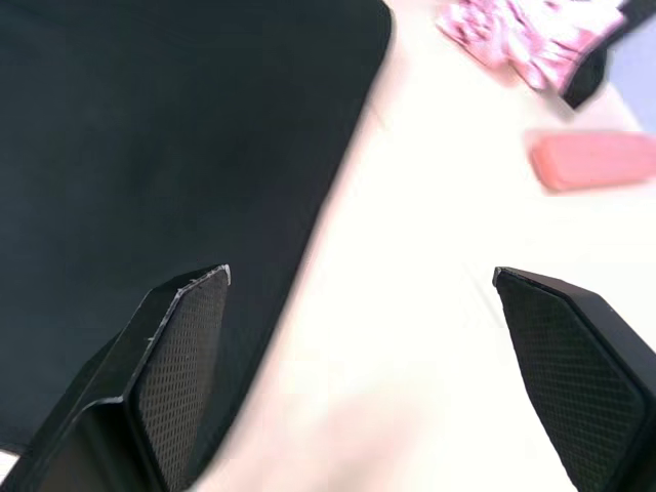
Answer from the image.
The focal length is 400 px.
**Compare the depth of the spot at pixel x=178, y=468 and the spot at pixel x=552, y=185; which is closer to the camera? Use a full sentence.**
Comparing how far the spot at pixel x=178, y=468 and the spot at pixel x=552, y=185 are from the camera, the nearer is the spot at pixel x=178, y=468.

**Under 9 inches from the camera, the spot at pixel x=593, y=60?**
no

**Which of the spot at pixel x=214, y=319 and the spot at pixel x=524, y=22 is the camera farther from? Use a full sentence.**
Seen from the camera, of the spot at pixel x=214, y=319 and the spot at pixel x=524, y=22 the further one is the spot at pixel x=524, y=22.

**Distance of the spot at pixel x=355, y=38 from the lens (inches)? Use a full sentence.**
The depth of the spot at pixel x=355, y=38 is 11.8 inches.

